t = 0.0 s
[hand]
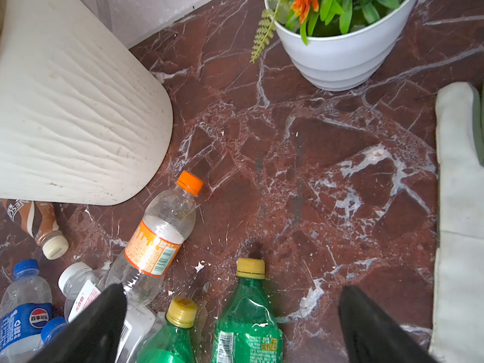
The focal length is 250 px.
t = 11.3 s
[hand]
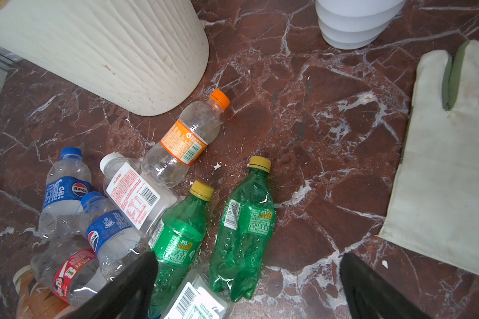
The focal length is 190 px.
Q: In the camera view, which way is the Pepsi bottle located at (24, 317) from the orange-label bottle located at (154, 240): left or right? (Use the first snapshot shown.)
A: left
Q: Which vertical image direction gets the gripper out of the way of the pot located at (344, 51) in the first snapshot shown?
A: down
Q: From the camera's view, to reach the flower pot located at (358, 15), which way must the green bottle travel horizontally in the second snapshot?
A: right
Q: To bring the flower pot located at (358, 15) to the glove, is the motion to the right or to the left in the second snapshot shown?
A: right
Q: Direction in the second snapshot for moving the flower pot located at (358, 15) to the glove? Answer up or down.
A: down
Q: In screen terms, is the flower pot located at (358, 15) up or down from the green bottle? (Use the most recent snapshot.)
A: up
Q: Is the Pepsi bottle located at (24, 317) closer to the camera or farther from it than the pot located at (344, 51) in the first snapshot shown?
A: farther
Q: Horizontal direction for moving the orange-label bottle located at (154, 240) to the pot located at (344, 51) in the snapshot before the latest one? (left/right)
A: right
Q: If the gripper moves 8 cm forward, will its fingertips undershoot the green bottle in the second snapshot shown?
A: yes
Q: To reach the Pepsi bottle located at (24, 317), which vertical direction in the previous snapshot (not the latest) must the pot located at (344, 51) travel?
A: down
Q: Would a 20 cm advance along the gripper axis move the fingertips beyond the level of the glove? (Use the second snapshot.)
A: yes
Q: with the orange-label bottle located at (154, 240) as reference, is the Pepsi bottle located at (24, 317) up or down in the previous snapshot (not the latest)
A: down
